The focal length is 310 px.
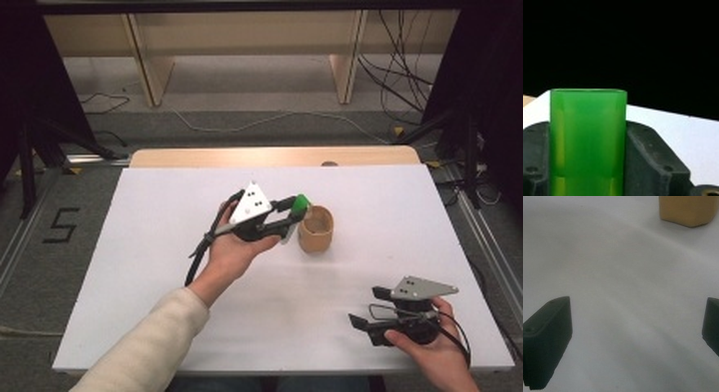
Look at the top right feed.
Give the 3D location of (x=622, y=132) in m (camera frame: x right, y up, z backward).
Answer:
(0.000, -0.011, -0.096)

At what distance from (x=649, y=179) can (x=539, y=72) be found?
114.7cm

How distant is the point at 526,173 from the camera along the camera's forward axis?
0.07 m

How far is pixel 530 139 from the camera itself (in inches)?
3.50

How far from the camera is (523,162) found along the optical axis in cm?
7.5

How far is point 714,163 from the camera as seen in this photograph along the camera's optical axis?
391 mm

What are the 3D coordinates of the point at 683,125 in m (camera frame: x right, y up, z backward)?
(0.088, -0.040, -0.473)

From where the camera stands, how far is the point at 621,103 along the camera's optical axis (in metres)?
0.10

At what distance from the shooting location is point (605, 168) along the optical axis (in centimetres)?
9.3

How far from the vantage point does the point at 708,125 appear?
0.47 m

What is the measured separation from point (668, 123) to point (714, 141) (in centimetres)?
6.9

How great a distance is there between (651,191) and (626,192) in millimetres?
19

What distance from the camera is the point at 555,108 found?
92 millimetres

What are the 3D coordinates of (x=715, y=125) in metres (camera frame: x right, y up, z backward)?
(0.131, -0.040, -0.474)

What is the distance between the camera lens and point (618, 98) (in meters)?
0.09
